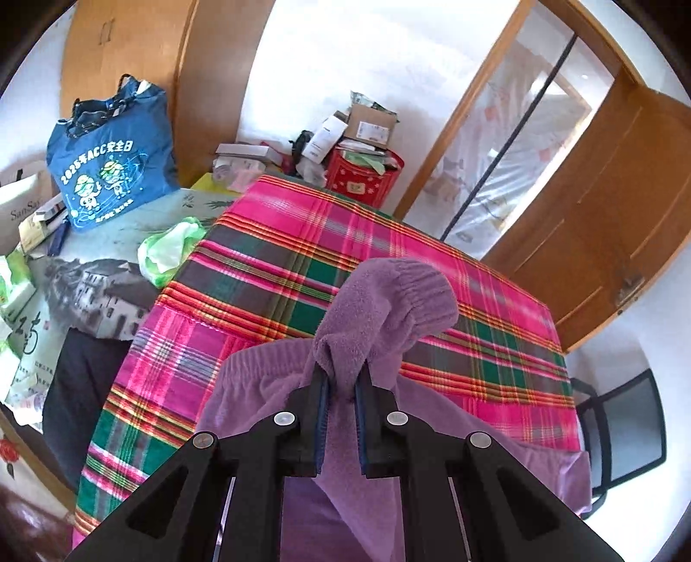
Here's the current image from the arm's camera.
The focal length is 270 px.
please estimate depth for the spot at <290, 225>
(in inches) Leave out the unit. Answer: 14.9
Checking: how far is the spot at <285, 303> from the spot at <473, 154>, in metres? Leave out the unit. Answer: 1.528
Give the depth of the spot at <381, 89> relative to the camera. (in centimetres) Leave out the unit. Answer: 89.2
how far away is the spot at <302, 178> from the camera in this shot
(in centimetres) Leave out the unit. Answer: 113.3
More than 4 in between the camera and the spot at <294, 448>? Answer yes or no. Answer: no
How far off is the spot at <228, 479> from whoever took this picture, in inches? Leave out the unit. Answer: 2.4
